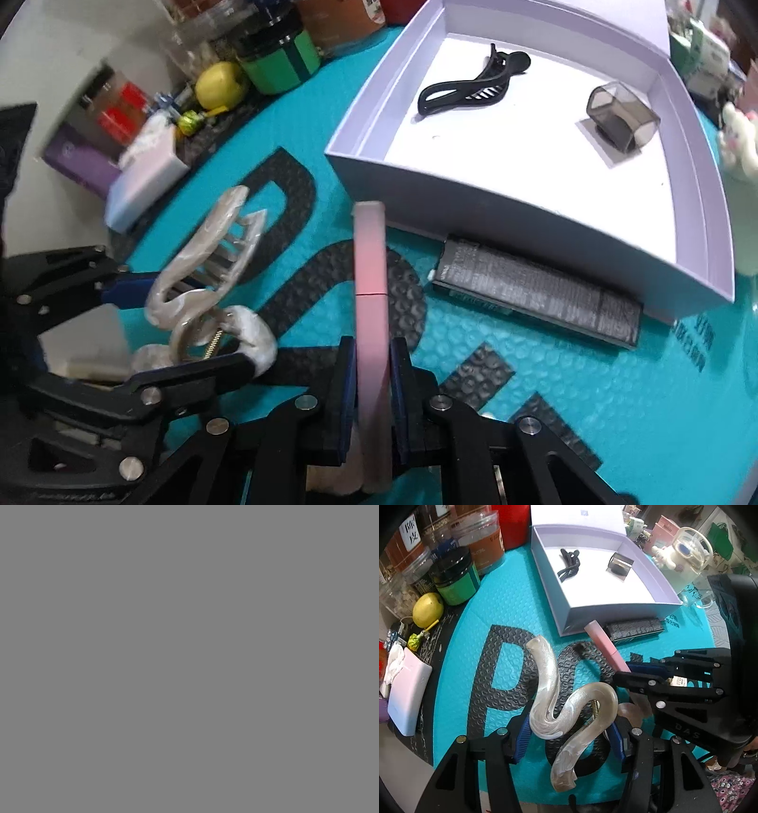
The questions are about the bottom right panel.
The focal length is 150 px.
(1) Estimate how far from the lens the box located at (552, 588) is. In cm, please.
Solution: Close to 16.2 cm.
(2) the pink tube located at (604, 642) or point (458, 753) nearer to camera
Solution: Point (458, 753) is nearer the lens.
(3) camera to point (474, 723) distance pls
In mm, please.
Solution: It's about 135 mm away.
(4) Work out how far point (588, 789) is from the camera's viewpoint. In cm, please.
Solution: About 13.4 cm.
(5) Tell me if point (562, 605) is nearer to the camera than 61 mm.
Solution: no
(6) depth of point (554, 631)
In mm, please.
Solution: It's about 183 mm away.
